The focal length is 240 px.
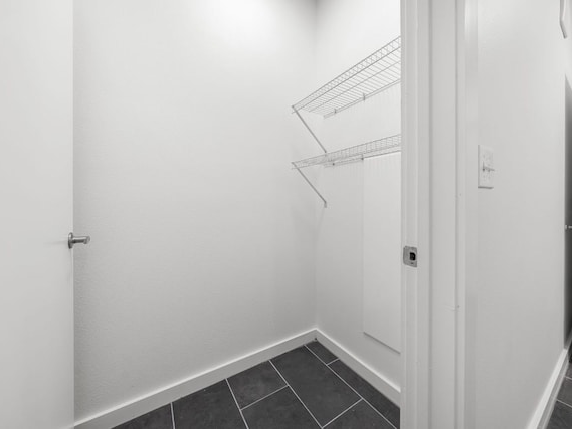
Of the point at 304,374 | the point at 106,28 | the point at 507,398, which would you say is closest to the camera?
the point at 507,398

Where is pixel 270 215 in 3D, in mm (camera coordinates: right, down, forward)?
(-99, 6, 1661)

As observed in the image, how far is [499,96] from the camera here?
2.20 feet

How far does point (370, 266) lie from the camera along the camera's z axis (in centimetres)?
144

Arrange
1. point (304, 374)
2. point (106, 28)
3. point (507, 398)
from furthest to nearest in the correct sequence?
1. point (304, 374)
2. point (106, 28)
3. point (507, 398)

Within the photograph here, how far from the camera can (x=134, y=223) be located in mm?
1244

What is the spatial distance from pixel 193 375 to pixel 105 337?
0.52 m

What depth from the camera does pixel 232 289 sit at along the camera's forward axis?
5.01 ft

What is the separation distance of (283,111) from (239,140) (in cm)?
42

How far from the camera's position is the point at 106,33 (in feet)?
3.80

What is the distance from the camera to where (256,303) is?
162 cm

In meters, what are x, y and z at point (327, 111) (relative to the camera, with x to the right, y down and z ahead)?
(0.30, -0.76, 1.77)

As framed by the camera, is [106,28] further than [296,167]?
No

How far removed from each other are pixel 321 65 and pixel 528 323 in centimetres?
189

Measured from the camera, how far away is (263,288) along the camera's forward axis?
64.9 inches

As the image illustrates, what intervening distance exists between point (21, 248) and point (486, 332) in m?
1.23

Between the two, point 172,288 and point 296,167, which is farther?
point 296,167

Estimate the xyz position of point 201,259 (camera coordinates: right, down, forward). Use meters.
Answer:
(-0.48, 0.26, 1.42)

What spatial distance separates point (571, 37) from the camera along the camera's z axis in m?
1.56

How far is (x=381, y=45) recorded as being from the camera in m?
1.34

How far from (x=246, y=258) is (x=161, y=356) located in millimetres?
676

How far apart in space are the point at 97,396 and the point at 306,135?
1.88 meters

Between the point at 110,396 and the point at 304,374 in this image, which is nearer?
the point at 110,396
